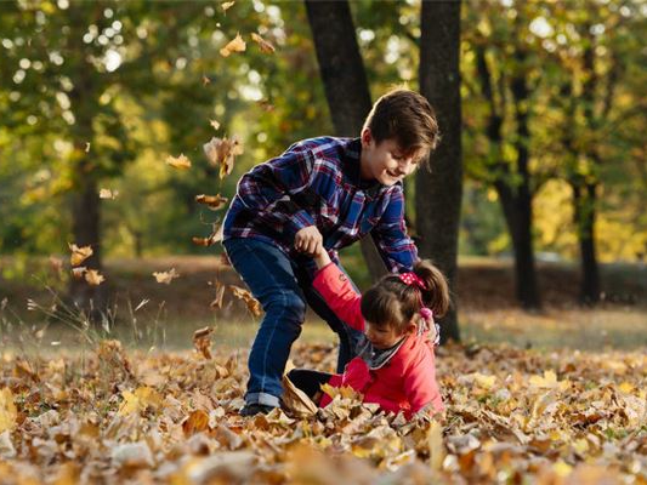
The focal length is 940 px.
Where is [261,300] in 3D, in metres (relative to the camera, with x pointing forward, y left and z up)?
(4.61, 0.30, -0.28)

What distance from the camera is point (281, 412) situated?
4255 millimetres

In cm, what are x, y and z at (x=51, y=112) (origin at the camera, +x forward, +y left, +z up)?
(1524, 440, 211)

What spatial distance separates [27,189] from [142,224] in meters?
13.4

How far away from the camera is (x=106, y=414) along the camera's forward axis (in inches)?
179

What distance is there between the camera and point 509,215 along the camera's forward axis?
65.6 feet

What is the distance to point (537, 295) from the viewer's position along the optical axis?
20.8 meters

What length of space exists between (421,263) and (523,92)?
14.7 metres

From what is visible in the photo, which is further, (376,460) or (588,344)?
(588,344)

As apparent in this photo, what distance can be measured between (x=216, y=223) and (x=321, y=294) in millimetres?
912

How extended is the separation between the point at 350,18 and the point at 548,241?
82.4ft

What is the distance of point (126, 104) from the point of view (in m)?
28.4

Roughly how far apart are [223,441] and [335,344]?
5.86 metres

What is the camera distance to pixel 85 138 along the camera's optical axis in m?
14.9

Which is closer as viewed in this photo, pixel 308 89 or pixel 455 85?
pixel 455 85

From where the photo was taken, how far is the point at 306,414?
4352mm

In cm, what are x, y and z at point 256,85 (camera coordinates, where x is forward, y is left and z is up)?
(1595, 113, 267)

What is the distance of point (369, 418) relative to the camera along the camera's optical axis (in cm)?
414

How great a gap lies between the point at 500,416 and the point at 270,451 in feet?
5.17

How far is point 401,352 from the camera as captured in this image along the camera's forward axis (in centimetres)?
440

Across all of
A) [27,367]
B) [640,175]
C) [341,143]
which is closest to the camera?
[341,143]

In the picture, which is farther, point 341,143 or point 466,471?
point 341,143

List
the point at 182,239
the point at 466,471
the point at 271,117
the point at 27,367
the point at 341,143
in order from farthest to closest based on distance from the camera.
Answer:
the point at 182,239
the point at 271,117
the point at 27,367
the point at 341,143
the point at 466,471
